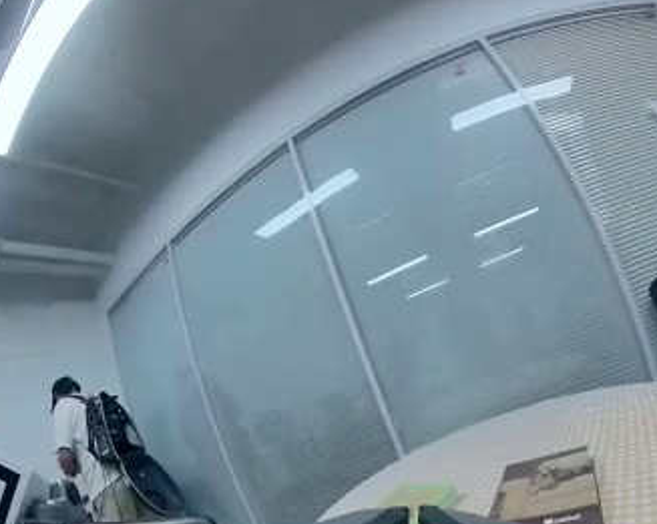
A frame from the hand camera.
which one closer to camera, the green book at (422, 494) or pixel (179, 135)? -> The green book at (422, 494).
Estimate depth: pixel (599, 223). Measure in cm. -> 89.4 cm.
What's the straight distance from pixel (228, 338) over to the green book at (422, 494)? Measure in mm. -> 1447 mm.
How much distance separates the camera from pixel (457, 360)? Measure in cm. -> 105.8 cm.
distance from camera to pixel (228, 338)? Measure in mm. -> 1694 mm.
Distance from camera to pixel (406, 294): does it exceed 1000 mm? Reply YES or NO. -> YES.
